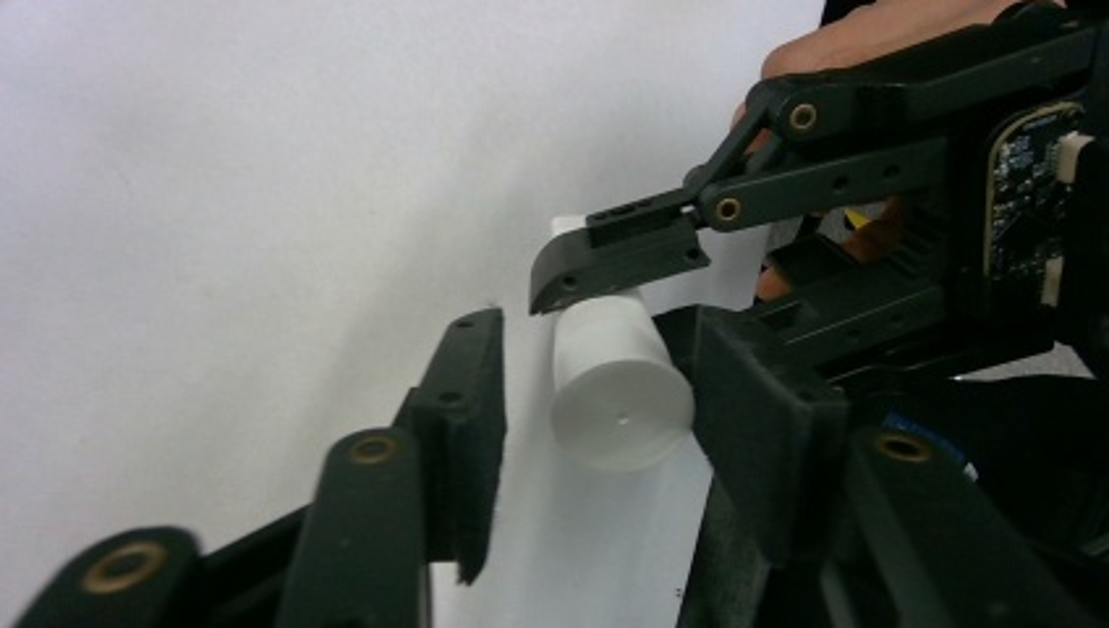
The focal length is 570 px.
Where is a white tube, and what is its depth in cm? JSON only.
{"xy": [621, 412], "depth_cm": 11.0}
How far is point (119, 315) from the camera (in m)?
0.174
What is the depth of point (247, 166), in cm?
19.8
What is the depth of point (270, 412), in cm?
17.8
